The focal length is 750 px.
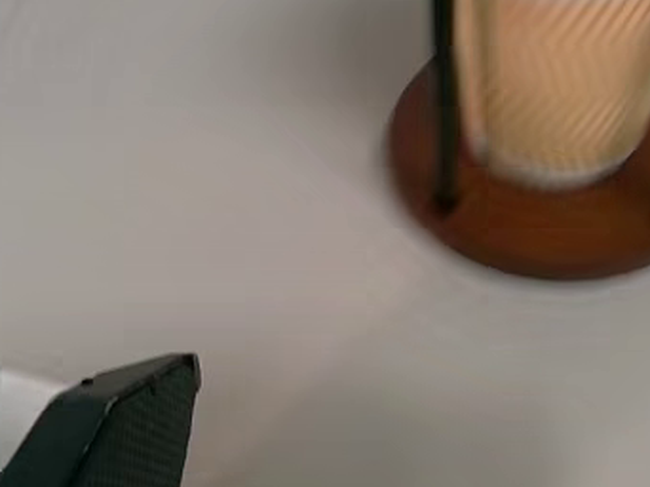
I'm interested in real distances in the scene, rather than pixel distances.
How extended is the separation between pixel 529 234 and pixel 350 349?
6.0cm

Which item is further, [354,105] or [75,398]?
[354,105]

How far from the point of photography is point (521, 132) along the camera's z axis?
0.655 ft

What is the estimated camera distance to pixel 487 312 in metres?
0.212

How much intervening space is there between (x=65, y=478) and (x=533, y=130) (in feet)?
0.532

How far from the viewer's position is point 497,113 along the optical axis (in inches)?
7.84

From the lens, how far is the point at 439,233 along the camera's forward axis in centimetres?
22.0

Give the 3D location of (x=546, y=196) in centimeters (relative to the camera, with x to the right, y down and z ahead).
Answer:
(6.5, -1.3, 21.9)

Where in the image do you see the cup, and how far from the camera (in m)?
(580, 42), 0.177 m

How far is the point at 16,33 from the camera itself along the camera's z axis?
323 millimetres

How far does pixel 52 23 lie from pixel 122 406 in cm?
28.2

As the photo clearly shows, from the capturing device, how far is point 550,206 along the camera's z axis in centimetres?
21.7

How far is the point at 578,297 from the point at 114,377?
155mm

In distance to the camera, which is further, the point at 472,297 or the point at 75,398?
the point at 472,297

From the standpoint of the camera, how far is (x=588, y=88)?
187mm

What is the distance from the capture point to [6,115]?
294mm

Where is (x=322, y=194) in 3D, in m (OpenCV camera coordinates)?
(-0.001, -0.015, 0.244)

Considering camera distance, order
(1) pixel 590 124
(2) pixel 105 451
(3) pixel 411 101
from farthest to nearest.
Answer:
(3) pixel 411 101 → (1) pixel 590 124 → (2) pixel 105 451
